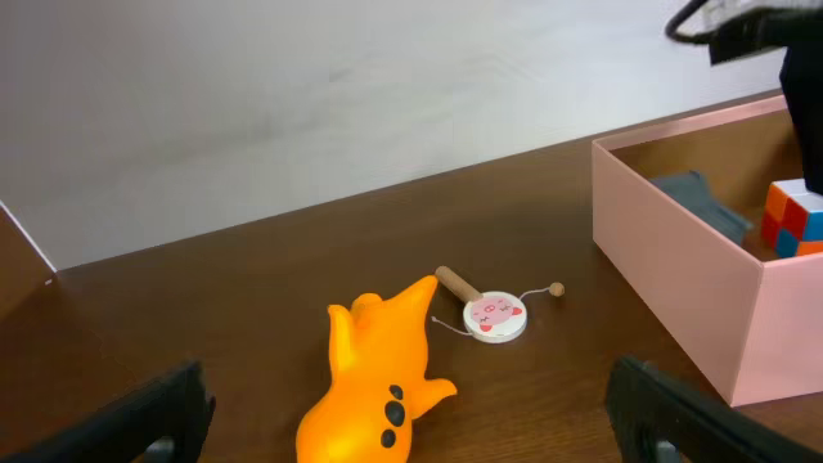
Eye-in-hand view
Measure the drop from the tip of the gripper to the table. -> The drop is 17.0 cm.
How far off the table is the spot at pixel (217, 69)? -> It's 21.6 cm up.
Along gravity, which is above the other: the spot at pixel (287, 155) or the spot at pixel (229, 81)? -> It's the spot at pixel (229, 81).
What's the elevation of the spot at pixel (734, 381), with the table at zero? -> It's 1.8 cm up.
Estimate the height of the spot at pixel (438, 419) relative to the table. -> Its height is 0.0 cm.
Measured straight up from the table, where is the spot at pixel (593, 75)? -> Its height is 8.4 cm.
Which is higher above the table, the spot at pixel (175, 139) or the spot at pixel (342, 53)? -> It's the spot at pixel (342, 53).
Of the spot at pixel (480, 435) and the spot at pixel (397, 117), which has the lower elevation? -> It's the spot at pixel (480, 435).
